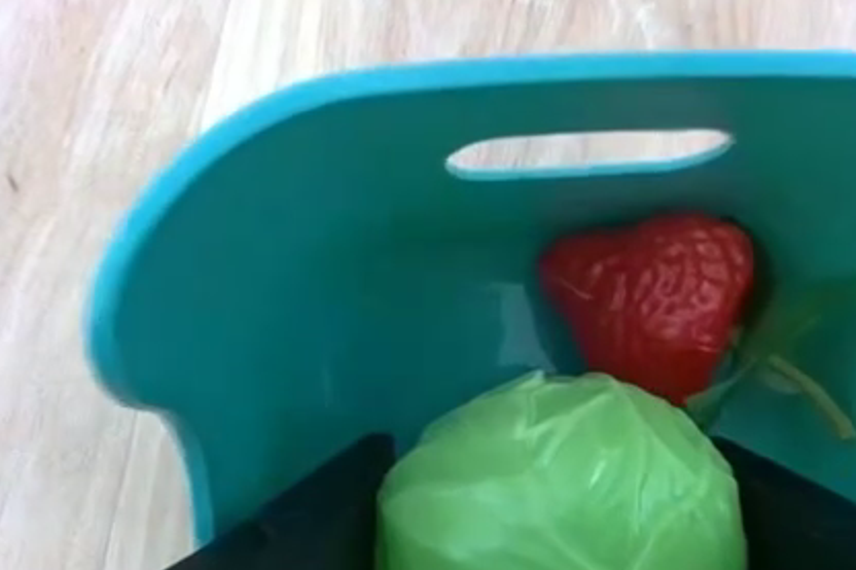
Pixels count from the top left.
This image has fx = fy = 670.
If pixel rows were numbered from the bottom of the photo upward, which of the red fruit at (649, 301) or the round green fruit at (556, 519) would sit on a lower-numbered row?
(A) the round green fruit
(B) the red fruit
A
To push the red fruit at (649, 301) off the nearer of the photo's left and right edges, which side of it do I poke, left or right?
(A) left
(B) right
A
